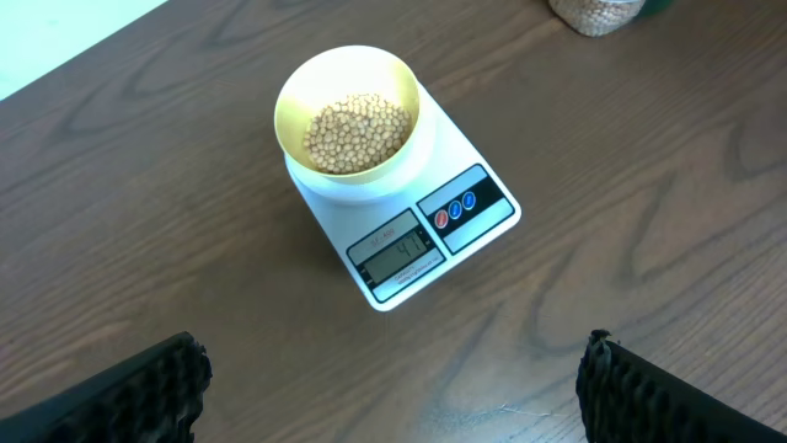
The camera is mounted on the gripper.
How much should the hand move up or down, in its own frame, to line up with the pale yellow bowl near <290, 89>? The TCP, moving up or down in the gripper's frame to center on the pale yellow bowl near <290, 89>, needs to go 25 millimeters up.
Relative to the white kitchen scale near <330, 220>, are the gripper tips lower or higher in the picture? The gripper tips are lower in the picture.
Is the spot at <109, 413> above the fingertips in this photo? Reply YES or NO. NO.
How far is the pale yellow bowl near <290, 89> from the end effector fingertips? roughly 290 millimeters
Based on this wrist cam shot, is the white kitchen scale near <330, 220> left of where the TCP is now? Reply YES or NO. YES
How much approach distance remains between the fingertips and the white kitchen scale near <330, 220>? Approx. 242 millimeters.
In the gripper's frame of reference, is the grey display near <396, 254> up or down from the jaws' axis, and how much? The up/down offset of the grey display near <396, 254> from the tool axis, in the end effector's frame, is 101 millimeters down.
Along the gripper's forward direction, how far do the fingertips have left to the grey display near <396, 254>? 221 millimeters along the approach axis.
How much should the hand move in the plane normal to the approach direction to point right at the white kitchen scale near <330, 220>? The gripper should go 58 millimeters to the left and 80 millimeters down.
